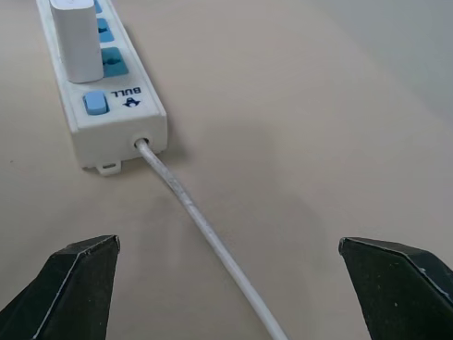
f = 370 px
For my lab report, what is the width of the blue switch?
Answer:
0.014 m
